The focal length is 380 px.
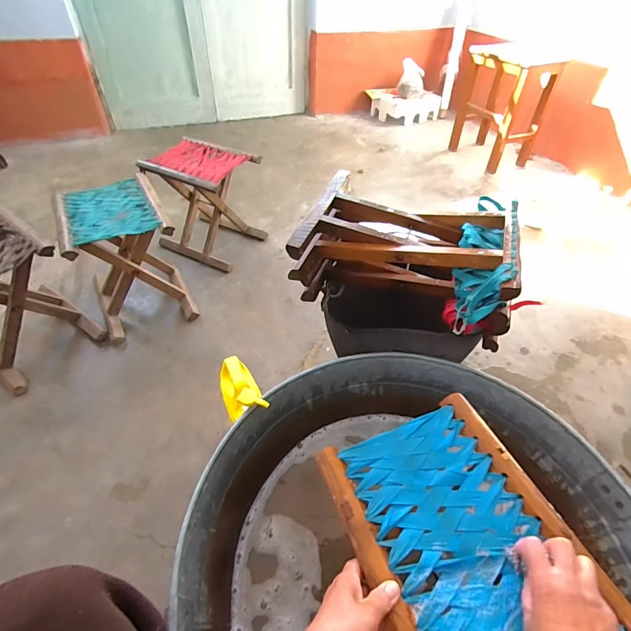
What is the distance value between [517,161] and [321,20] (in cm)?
132.4

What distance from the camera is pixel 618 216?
5.302 feet

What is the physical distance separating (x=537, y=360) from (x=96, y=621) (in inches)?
42.55

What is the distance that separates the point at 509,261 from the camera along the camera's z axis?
1.961ft

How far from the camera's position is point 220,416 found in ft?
2.875

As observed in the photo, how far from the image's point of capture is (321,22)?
2102 millimetres

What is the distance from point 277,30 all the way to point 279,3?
0.113 meters

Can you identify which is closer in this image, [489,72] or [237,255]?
[237,255]

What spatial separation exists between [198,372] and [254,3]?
1.973 metres

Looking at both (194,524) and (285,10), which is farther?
(285,10)

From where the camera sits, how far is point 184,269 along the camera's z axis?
1.220 meters

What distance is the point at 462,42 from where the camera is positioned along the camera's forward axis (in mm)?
2175

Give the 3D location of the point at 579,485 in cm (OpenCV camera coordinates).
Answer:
(43.8, 28.1, 62.6)

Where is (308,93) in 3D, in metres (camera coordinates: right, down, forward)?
(-0.040, -1.346, 2.291)

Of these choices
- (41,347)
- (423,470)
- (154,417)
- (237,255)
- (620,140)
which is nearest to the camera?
(423,470)

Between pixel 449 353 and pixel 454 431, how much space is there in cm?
24.2

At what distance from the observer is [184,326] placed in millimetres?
1071

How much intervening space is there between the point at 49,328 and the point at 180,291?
0.355 m

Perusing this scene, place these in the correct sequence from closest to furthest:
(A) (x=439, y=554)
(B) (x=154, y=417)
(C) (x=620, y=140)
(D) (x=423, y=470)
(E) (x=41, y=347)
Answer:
(A) (x=439, y=554) < (D) (x=423, y=470) < (B) (x=154, y=417) < (E) (x=41, y=347) < (C) (x=620, y=140)

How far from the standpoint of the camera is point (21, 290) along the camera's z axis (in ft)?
2.767

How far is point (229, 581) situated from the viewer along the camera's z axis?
0.588 m

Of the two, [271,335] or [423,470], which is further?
[271,335]

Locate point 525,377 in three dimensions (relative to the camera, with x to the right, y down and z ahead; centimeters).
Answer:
(55.0, 16.1, 98.8)
